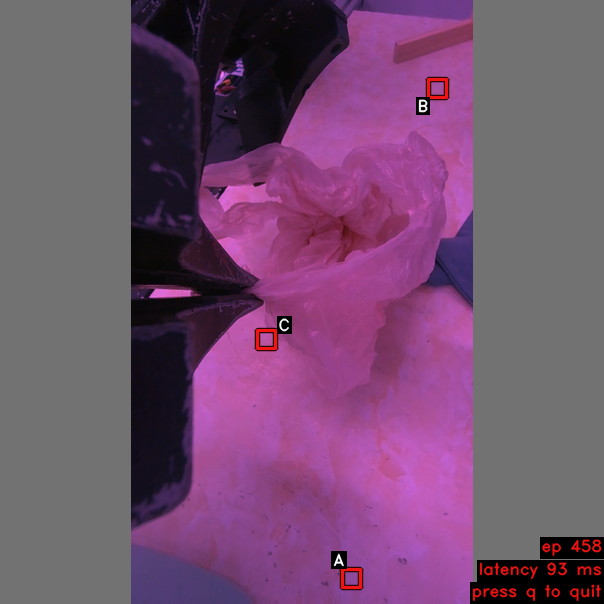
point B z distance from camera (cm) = 43.4
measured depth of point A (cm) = 21.2
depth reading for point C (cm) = 29.4
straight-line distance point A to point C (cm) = 19.0
